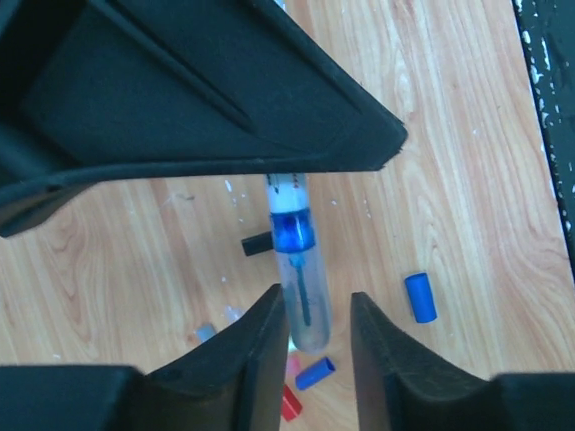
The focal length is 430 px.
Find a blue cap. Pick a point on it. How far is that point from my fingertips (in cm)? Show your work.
Where the fingertips would meet: pixel (318, 298), depth ≈ 14.9 cm
Blue cap: pixel (417, 284), depth ≈ 28.7 cm
Ahead = object depth − fingertip depth = 28.7 − 14.9 = 13.8 cm
Right of the fingertips ≈ 6.5 cm
Down from the fingertips ≈ 0.8 cm
Distance = √(ahead² + right² + down²) = √(13.8² + 6.5² + 0.8²) = 15.3 cm
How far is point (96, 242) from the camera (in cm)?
34.4
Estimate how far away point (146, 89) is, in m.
0.10
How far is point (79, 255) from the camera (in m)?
0.35
